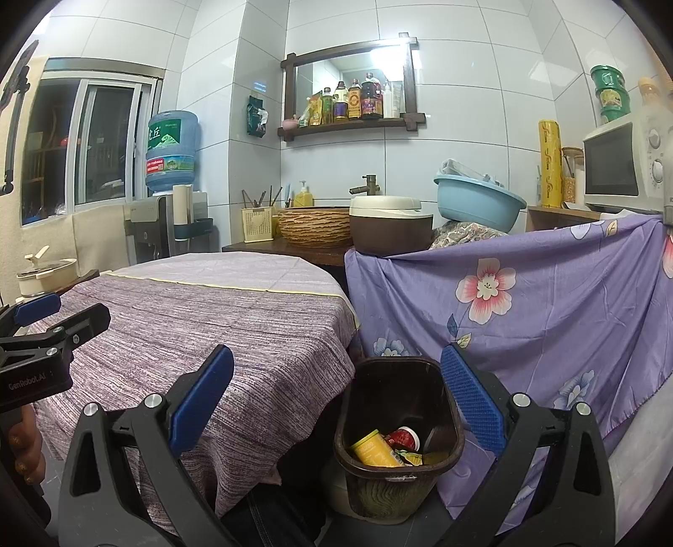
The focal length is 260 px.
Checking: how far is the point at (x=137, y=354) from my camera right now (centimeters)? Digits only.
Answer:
26.6
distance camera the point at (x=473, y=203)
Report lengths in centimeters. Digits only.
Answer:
70.2
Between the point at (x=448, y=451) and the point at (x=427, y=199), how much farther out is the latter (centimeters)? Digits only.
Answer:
76.4
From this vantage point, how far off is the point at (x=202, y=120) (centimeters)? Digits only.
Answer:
100.1
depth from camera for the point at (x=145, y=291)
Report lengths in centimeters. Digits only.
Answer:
48.8
